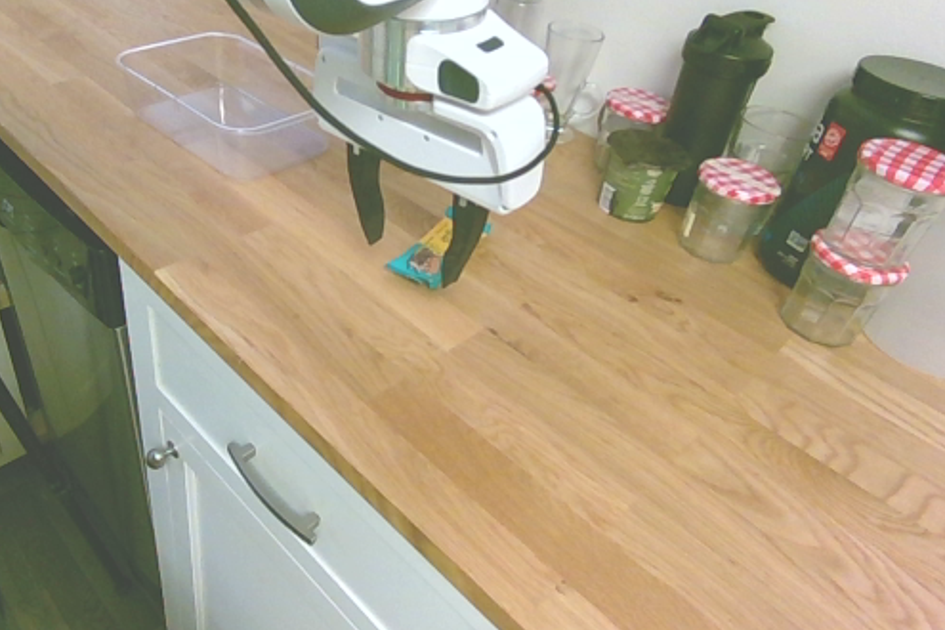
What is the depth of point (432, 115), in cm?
52.3
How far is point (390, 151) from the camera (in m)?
0.57
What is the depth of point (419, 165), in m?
0.55
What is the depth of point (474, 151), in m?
0.51
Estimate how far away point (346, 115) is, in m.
0.58
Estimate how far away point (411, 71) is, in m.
0.48
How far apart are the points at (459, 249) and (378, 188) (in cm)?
9.5
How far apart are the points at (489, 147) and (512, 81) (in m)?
0.05
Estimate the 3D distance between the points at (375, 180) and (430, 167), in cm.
8.2
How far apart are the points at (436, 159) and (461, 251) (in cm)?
8.2
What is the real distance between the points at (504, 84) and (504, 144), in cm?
3.8
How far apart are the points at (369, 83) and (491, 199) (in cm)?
12.9
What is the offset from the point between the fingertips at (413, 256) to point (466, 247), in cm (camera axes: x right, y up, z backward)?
3.9, 0.6, 5.1
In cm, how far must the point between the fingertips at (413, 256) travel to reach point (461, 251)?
6.5
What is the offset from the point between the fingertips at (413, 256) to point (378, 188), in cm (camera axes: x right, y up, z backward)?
-3.0, 5.8, 1.2
